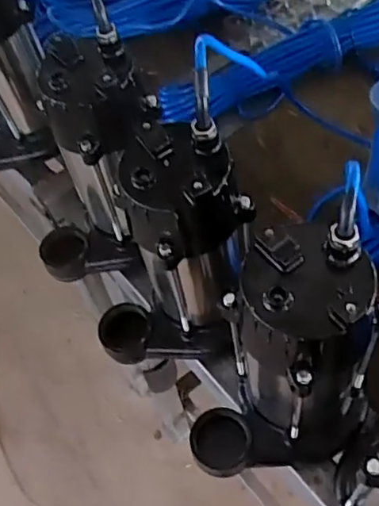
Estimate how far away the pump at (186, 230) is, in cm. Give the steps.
Endpoints: (191, 126), (163, 357)
Real size ≈ 20.5 cm
Size in pixels = √((191 − 163)² + (357 − 126)²) = 233 px
Focal length ≈ 600 px
Depth = focal length × real size / size in pixels = 600 × 20.5 / 233 = 52.8 cm
